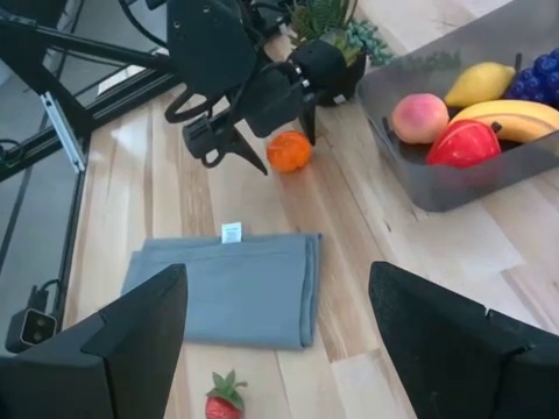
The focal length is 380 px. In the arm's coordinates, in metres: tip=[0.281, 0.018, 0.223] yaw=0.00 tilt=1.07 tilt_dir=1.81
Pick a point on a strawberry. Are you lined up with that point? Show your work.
Strawberry: pixel (224, 399)
Where the gripper would land if it went straight down: (385, 417)
Error right in the image ≈ -0.123 m
Error up in the image ≈ 0.017 m
Image right, in the arm's axes = (cos(yaw), sin(yaw)) = (cos(0.00), sin(0.00)) = (1.000, 0.000)
Image up, in the arm's axes = (-sin(yaw), cos(yaw)) = (0.000, 1.000)
Move = error right · image right + error up · image up = -0.123 · (1.000, 0.000) + 0.017 · (0.000, 1.000) = (-0.123, 0.017) m
Target = tip + move = (0.281, 0.018) + (-0.123, 0.017) = (0.158, 0.035) m
Length of the move = √((-0.123)² + 0.017²) = 0.124 m
Lined up (within 0.02 m)? 0.124 ≥ 0.02, so no
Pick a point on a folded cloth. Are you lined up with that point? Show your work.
Folded cloth: pixel (224, 289)
Where the gripper would land if it went straight down: (385, 417)
Error right in the image ≈ -0.135 m
Error up in the image ≈ 0.127 m
Image right, in the arm's axes = (cos(yaw), sin(yaw)) = (cos(0.00), sin(0.00)) = (1.000, 0.000)
Image up, in the arm's axes = (-sin(yaw), cos(yaw)) = (0.000, 1.000)
Move = error right · image right + error up · image up = -0.135 · (1.000, 0.000) + 0.127 · (0.000, 1.000) = (-0.135, 0.127) m
Target = tip + move = (0.281, 0.018) + (-0.135, 0.127) = (0.146, 0.145) m
Length of the move = √((-0.135)² + 0.127²) = 0.185 m
Lined up (within 0.02 m)? 0.185 ≥ 0.02, so no
